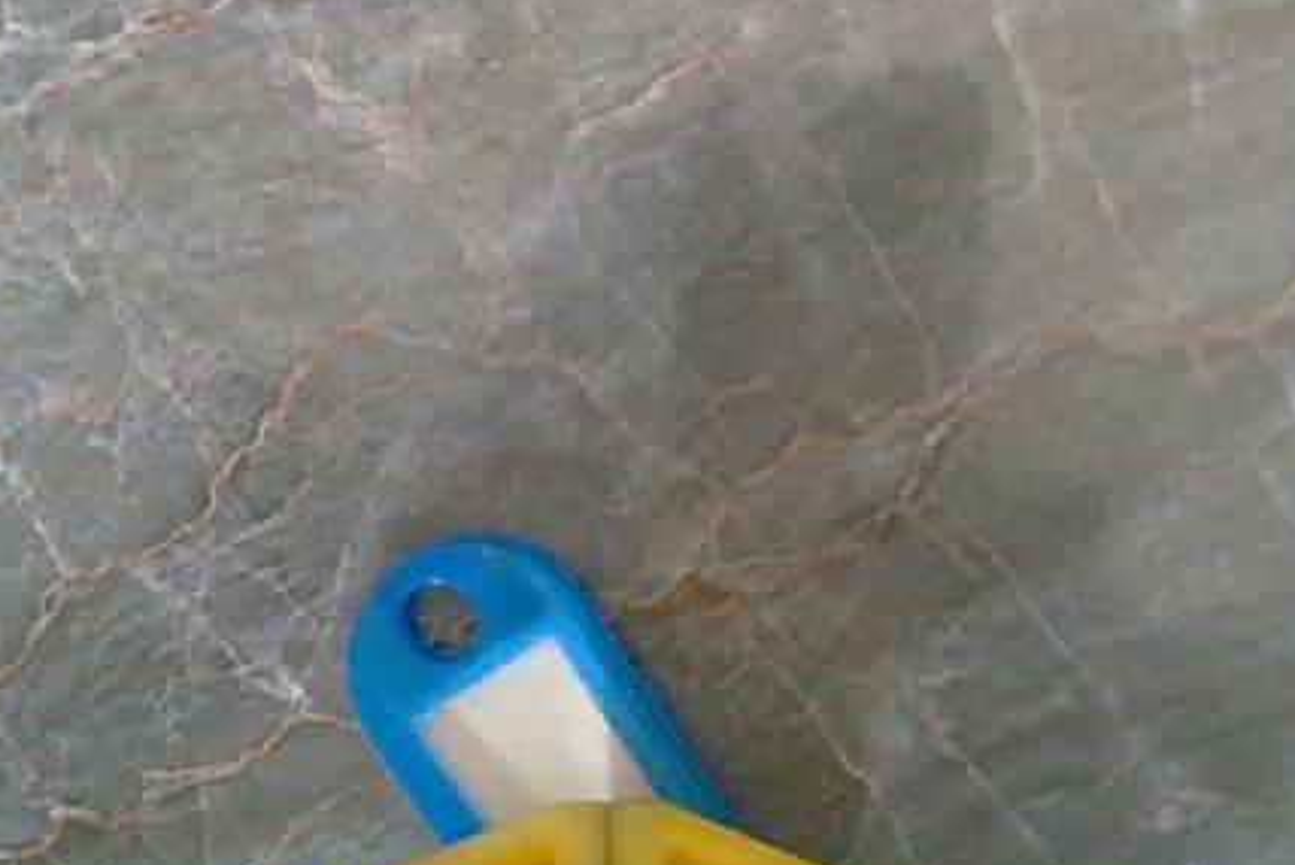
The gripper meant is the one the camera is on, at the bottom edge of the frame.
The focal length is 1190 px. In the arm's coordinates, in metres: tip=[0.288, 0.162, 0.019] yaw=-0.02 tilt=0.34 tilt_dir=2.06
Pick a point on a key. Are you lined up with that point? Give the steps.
Key: pixel (492, 672)
Where the gripper would land: (630, 826)
Offset right in the image ≈ -0.010 m
Offset up in the image ≈ 0.014 m
Image right, in the arm's axes = (cos(yaw), sin(yaw)) = (cos(-0.02), sin(-0.02)) = (1.000, -0.020)
Image up, in the arm's axes = (-sin(yaw), cos(yaw)) = (0.020, 1.000)
Move = offset right × image right + offset up × image up = -0.010 × (1.000, -0.020) + 0.014 × (0.020, 1.000) = (-0.010, 0.014) m
Goal = tip + move = (0.288, 0.162) + (-0.010, 0.014) = (0.278, 0.176) m
Distance to move = √((-0.010)² + 0.014²) = 0.017 m
Lined up (within 0.02 m)? 0.017 < 0.02, so yes
